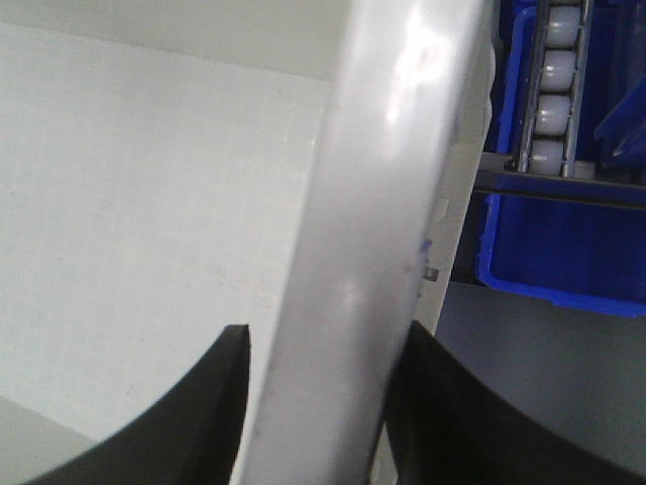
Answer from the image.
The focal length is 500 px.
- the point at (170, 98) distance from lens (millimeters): 328
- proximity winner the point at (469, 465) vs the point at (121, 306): point at (469, 465)
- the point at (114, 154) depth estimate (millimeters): 342
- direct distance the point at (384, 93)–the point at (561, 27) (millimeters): 413
